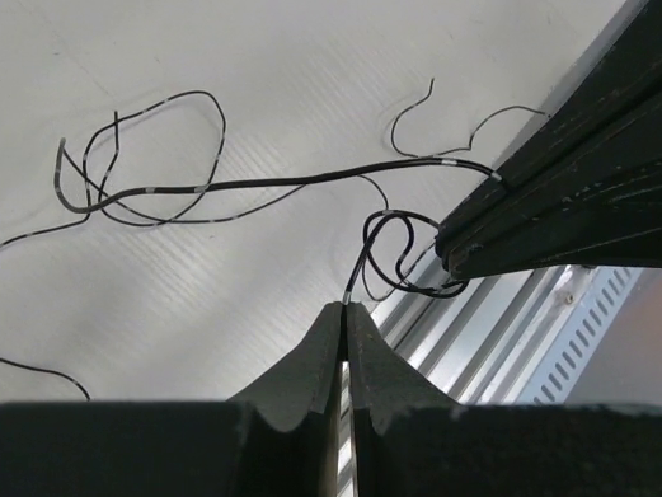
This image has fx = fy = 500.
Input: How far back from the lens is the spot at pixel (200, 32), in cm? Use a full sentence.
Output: In this image, the depth of the spot at pixel (200, 32) is roughly 28.7 centimetres.
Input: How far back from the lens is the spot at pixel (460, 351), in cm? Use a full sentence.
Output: In this image, the depth of the spot at pixel (460, 351) is roughly 33.7 centimetres.
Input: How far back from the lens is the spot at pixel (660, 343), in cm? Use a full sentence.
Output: In this image, the depth of the spot at pixel (660, 343) is roughly 41.6 centimetres.
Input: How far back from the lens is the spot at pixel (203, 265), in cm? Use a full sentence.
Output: In this image, the depth of the spot at pixel (203, 265) is roughly 27.7 centimetres.
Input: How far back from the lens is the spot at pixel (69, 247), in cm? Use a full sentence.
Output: In this image, the depth of the spot at pixel (69, 247) is roughly 25.3 centimetres.
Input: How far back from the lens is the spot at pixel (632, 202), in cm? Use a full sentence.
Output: In this image, the depth of the spot at pixel (632, 202) is roughly 10.0 centimetres.
